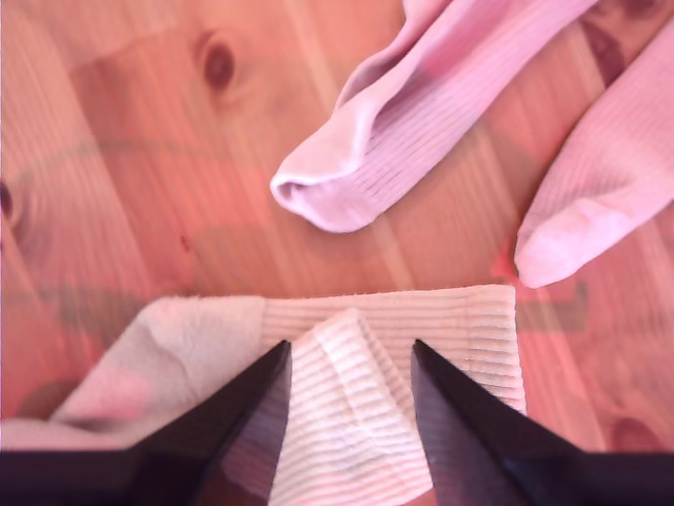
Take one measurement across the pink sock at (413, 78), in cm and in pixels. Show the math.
Physical size ≈ 4.0 cm
Edges: (384, 50), (466, 130)
Size in pixels = √((466 − 384)² + (130 − 50)²) = 115 px
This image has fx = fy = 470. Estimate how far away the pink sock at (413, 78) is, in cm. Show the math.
Depth = focal length × physical size ÷ size in pixels = 470 × 4.0 ÷ 115 = 16.3 cm
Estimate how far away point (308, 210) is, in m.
0.161
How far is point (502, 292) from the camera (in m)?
0.166
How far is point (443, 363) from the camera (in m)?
0.114
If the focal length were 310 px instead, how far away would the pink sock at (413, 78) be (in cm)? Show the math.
Depth = focal length × physical size ÷ size in pixels = 310 × 4.0 ÷ 115 = 10.8 cm
